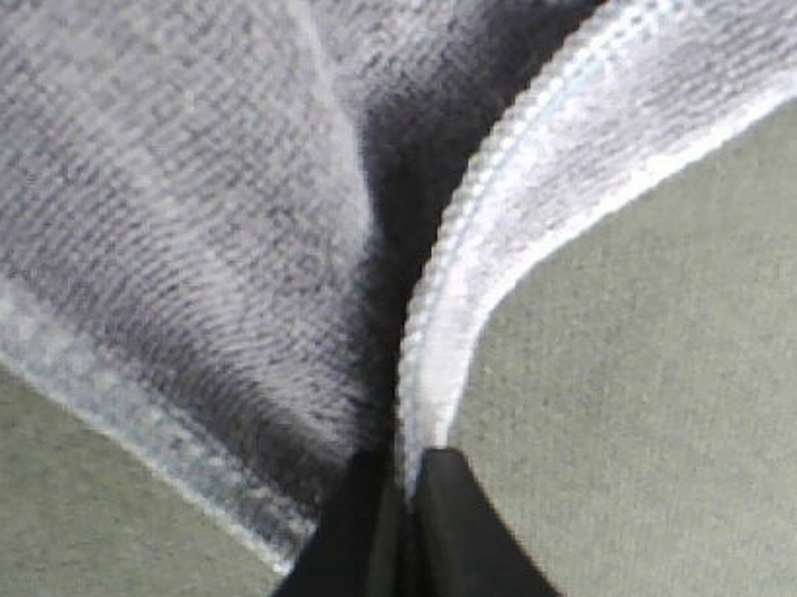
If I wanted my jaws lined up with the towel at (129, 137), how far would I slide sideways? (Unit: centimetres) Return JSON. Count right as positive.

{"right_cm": -2.9}

